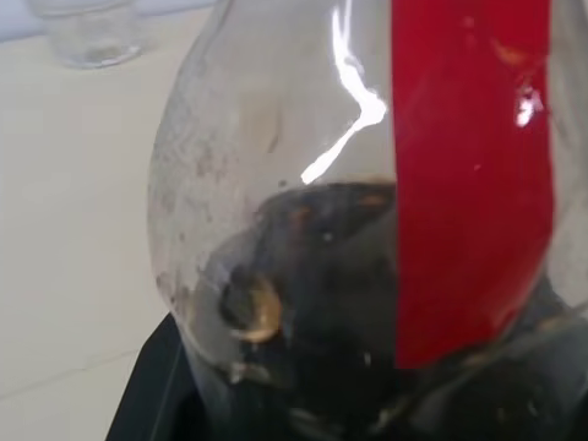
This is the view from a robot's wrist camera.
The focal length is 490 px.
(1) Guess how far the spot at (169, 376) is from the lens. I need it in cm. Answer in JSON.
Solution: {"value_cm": 7}
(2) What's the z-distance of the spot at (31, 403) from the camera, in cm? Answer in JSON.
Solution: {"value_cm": 18}
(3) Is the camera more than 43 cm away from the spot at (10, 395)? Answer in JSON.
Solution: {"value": false}
